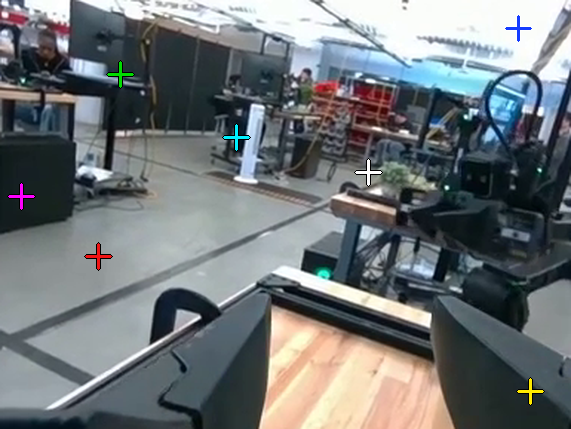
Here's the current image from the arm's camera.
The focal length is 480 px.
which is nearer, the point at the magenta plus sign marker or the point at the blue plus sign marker the point at the magenta plus sign marker
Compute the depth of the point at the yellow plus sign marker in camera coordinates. roughly 0.2 feet
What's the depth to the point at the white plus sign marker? roughly 17.4 feet
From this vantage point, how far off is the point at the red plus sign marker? roughly 9.3 feet
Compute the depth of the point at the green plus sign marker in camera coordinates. roughly 12.5 feet
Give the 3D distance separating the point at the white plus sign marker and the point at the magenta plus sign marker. roughly 11.3 feet
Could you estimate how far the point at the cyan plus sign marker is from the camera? roughly 18.2 feet
